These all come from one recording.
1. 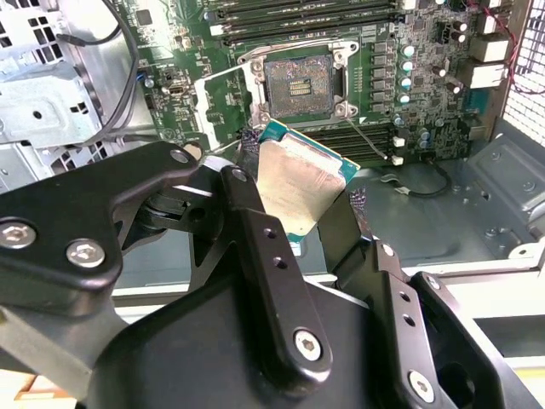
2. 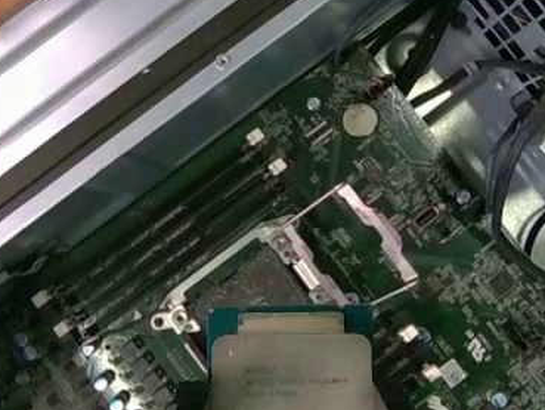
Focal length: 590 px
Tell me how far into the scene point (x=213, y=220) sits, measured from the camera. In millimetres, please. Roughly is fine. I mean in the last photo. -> 335 mm.
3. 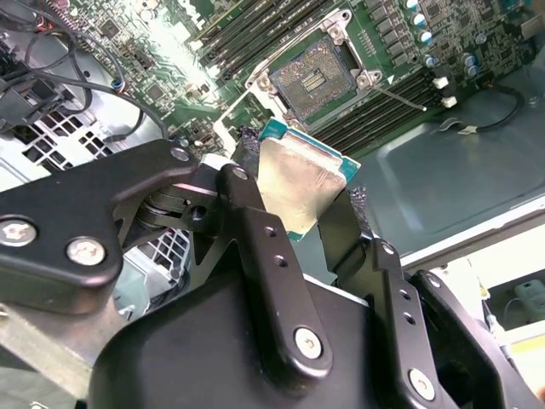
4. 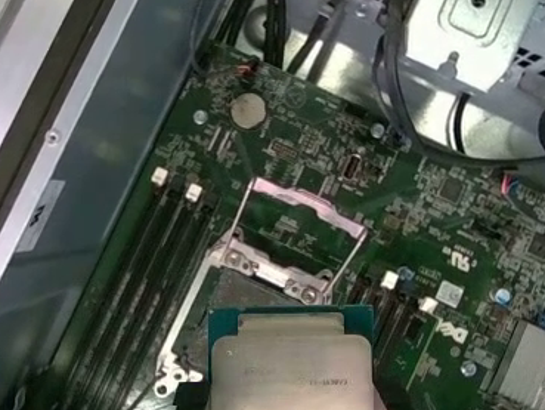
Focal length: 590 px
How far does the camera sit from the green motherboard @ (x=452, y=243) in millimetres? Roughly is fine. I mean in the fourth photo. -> 332 mm.
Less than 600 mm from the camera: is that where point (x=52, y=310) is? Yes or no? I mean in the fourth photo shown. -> Yes.
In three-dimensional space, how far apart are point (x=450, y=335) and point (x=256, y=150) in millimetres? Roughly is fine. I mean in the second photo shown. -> 152 mm.
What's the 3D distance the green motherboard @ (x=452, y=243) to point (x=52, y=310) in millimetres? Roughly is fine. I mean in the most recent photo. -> 218 mm.
